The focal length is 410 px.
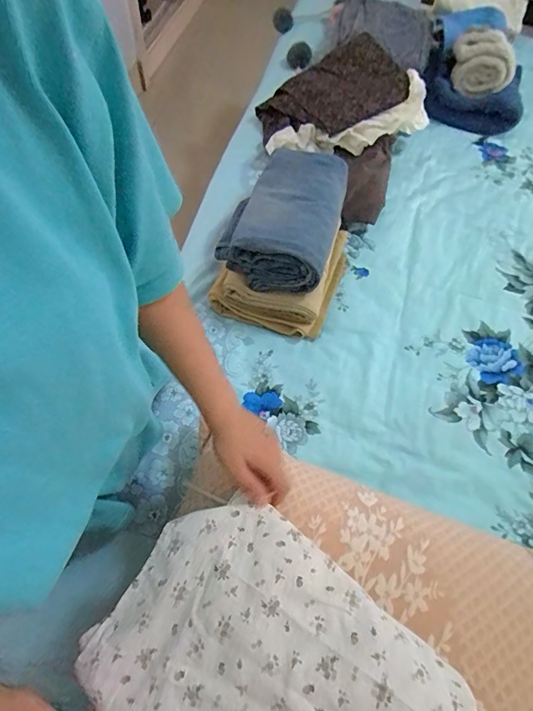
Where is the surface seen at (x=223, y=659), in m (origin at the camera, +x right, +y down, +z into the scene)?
(-0.040, 0.277, 0.373)

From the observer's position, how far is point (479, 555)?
504 mm

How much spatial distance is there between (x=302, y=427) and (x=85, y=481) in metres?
0.445

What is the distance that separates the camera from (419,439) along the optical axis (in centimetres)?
75.3

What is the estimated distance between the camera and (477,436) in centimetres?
76.2

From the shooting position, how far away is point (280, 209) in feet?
2.412

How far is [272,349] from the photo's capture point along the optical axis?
799mm

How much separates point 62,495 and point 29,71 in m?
0.284

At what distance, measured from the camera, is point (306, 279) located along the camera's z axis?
0.720 metres

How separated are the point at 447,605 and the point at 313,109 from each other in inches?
39.49

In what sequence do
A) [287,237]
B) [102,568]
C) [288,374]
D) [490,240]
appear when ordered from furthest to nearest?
[490,240]
[288,374]
[287,237]
[102,568]

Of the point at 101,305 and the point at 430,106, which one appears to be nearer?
the point at 101,305

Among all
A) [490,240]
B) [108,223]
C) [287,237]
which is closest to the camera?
[108,223]

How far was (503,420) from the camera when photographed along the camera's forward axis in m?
0.778

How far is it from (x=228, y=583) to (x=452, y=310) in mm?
726

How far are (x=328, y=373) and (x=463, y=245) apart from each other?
482 millimetres

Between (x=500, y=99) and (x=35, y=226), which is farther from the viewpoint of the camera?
(x=500, y=99)

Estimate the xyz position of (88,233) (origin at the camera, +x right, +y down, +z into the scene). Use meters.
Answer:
(-0.114, -0.078, 0.262)

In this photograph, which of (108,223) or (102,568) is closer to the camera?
(108,223)

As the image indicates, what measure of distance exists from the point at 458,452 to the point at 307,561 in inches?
17.70

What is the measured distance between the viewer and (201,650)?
380 mm

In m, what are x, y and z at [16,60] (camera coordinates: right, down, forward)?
(-0.115, -0.136, 0.188)

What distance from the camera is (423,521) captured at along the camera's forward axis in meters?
0.532
